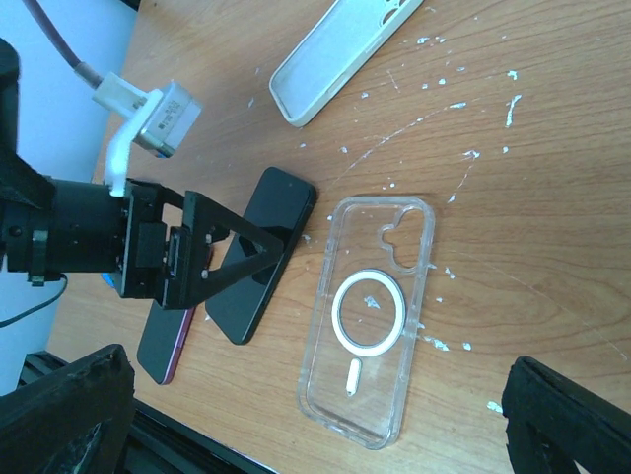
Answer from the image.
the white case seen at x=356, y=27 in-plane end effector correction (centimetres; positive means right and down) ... [+2.9, -7.8]
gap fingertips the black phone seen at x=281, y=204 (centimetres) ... 23.6
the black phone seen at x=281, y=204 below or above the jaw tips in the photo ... above
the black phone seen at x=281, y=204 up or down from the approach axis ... down
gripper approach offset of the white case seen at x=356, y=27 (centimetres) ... 30.1
